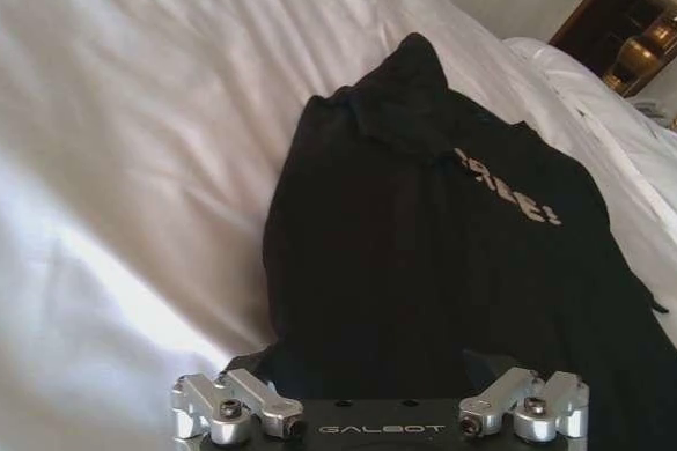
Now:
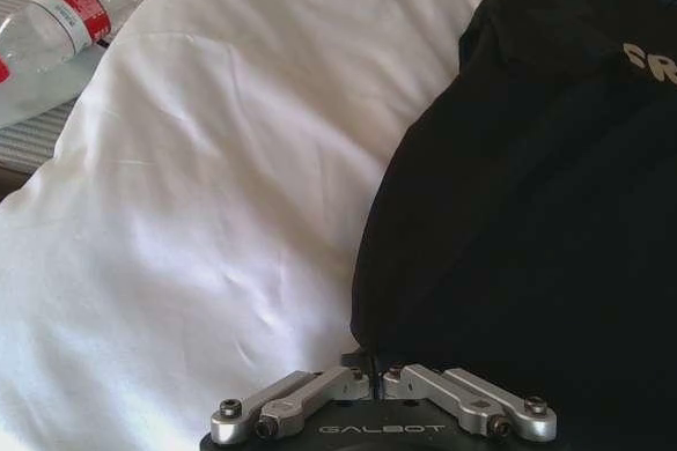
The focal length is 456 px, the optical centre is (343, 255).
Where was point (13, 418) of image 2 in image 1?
out of view
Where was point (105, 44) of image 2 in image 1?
out of view
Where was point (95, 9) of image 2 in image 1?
out of view
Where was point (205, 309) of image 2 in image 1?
out of view
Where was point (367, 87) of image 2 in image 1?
[158, 163]
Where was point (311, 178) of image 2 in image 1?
[33, 279]
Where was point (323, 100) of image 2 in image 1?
[87, 168]
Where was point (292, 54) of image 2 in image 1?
[54, 102]
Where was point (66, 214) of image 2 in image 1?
out of view
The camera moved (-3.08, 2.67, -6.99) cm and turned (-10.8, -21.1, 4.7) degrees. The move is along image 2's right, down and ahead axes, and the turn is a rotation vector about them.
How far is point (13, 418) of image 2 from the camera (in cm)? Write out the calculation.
Match in image 1: out of view, so can't triangulate
Depth ≈ 19.1 cm
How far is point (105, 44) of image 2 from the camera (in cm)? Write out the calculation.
Match in image 1: out of view, so can't triangulate
Depth ≈ 55.7 cm
